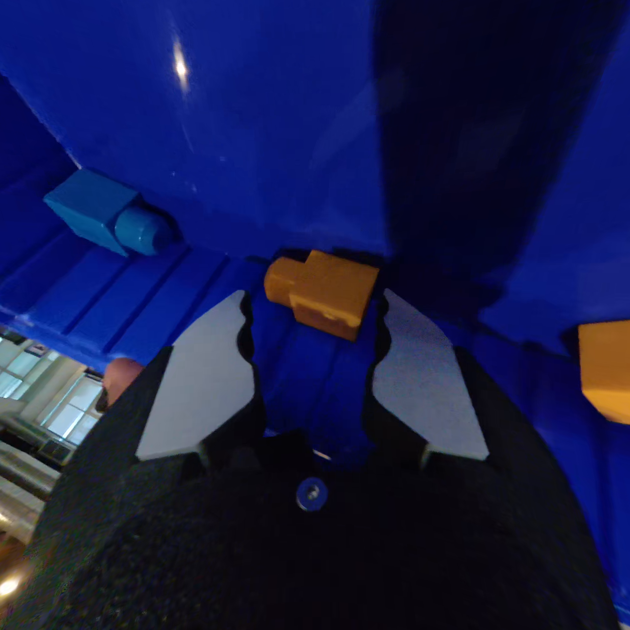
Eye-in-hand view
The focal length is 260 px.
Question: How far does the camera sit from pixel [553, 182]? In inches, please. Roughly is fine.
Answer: 3

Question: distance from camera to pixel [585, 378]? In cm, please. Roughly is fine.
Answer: 11

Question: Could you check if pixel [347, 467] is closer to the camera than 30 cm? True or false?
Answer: True.

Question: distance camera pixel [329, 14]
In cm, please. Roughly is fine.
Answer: 7

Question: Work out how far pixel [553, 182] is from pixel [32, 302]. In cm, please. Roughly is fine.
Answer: 27

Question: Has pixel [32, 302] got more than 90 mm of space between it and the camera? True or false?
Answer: True.

